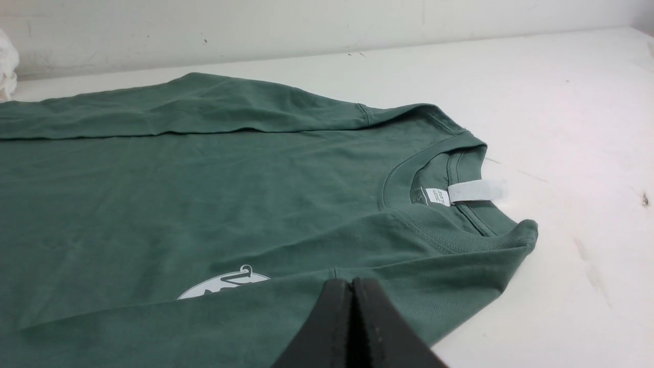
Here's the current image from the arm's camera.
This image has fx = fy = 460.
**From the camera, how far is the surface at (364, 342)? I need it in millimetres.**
89 millimetres

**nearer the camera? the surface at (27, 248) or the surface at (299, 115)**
The surface at (27, 248)

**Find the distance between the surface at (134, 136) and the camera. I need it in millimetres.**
531 millimetres

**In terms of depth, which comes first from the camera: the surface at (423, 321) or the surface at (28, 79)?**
The surface at (423, 321)

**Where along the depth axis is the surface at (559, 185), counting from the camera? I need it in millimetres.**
404 millimetres

